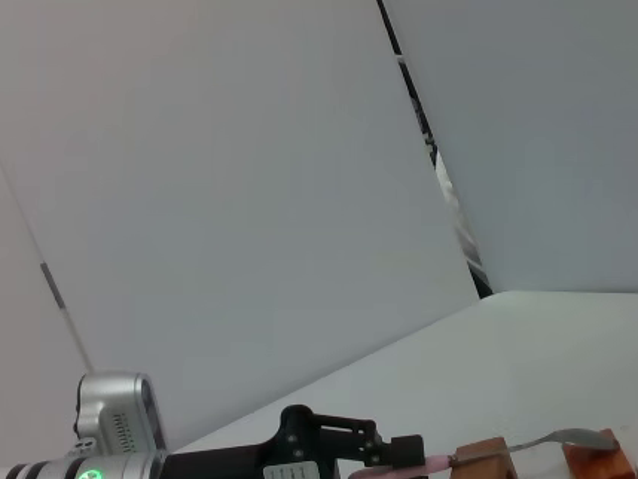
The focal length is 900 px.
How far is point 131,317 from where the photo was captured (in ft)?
2.86

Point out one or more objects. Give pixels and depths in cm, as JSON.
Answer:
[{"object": "pink handle", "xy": [397, 475], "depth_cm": 49.0}]

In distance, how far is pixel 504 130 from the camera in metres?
0.87

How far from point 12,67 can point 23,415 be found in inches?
12.35

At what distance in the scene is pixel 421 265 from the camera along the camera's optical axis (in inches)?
38.19

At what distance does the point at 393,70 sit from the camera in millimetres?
962

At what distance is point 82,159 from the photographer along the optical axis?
858mm

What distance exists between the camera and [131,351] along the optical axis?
871mm

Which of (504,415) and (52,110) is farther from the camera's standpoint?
(52,110)

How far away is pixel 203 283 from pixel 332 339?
14.8cm

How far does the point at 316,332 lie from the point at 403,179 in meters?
0.19

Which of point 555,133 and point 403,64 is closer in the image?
point 555,133

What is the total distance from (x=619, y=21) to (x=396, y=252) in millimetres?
359

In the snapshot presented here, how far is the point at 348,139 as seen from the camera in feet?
3.10

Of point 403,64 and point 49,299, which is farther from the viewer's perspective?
point 403,64

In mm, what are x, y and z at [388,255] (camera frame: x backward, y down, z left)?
(-958, 17, -75)

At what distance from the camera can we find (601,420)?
1.814 ft

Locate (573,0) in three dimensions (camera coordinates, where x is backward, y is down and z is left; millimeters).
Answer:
(-725, -192, -205)
